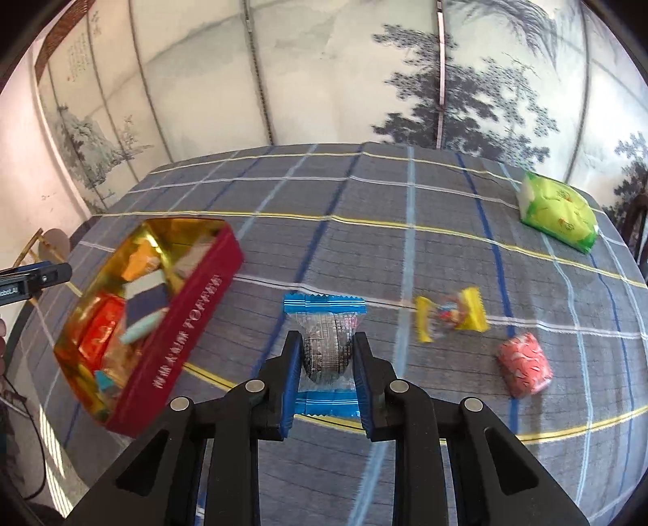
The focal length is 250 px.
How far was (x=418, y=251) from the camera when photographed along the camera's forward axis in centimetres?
24.8

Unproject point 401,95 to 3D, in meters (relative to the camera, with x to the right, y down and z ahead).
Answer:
(0.188, -0.437, 0.472)

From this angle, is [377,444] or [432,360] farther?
[432,360]

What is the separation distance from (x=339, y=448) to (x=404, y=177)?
36.7 cm

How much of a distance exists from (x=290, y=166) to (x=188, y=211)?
0.202 metres

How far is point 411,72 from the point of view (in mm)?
416

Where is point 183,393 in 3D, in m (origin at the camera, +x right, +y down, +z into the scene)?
(-0.120, 0.102, 0.170)

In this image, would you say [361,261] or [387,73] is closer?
[361,261]

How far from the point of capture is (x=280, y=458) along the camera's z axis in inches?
5.31

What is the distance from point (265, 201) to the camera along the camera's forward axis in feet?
1.148

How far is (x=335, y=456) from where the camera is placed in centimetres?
13.4

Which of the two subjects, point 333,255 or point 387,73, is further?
point 387,73

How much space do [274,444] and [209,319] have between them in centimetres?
13.2

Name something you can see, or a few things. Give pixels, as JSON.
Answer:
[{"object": "bright green-and-white soft pack", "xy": [559, 210]}]

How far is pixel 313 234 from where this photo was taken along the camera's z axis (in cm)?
28.4

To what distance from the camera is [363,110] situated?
537 mm

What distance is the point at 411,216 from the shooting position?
0.289m

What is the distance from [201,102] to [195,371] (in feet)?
2.730
